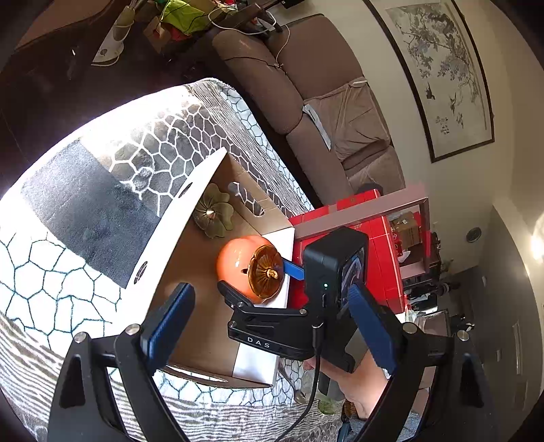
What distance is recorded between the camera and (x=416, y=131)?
143.1 centimetres

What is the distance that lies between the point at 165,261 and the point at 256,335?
98 mm

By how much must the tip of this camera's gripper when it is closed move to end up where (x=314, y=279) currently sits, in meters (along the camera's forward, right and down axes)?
(0.021, 0.032, 0.003)

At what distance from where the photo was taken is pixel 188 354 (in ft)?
0.634

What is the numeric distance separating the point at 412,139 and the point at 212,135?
1.941 meters

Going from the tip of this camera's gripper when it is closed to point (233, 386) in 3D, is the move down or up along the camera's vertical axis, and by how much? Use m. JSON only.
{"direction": "down", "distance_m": 0.119}

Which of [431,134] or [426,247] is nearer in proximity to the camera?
[426,247]

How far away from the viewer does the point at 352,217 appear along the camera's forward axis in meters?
0.334

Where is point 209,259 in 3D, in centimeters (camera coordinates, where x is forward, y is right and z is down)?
(26.6, -8.2, 4.2)

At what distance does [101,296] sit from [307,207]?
56.7 cm

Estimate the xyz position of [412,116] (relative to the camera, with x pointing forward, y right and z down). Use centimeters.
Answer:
(134.2, 123.5, -98.3)

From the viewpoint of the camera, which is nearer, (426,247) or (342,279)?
(342,279)

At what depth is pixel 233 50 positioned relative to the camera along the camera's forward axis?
665 mm

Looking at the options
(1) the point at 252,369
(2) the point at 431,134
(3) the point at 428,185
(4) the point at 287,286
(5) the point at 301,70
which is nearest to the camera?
(1) the point at 252,369

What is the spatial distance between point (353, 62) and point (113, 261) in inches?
63.96

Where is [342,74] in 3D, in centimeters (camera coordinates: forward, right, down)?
(108.0, 47.9, -103.5)

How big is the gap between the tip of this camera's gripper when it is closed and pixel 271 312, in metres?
0.075

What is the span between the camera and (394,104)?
132.3 centimetres

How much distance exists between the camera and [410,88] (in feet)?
3.830

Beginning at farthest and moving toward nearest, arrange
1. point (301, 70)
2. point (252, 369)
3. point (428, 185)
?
1. point (428, 185)
2. point (301, 70)
3. point (252, 369)

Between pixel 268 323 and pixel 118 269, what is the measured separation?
15.5 centimetres

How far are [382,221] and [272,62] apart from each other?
1087 mm

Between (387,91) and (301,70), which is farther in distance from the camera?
(387,91)

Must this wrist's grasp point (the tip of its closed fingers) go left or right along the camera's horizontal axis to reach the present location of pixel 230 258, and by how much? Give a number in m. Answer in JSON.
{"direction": "left", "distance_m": 0.048}

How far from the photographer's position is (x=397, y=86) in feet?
3.935

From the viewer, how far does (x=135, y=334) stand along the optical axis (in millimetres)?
64

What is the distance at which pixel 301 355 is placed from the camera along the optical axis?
0.156 m
